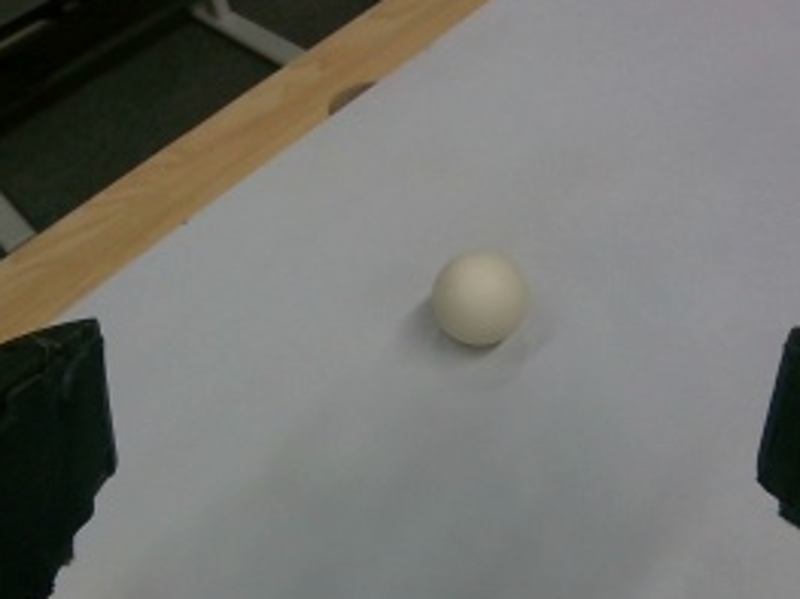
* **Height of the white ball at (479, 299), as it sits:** 3.7 centimetres
